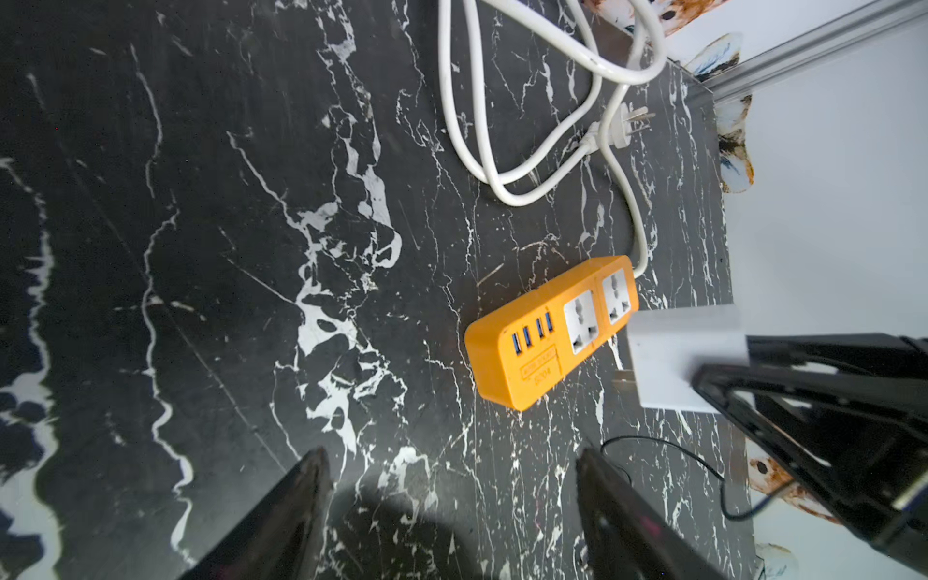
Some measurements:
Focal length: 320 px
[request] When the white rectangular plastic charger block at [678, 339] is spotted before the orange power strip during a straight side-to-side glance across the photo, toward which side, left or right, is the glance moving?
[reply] Left
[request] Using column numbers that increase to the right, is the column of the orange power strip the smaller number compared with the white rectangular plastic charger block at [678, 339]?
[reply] Yes
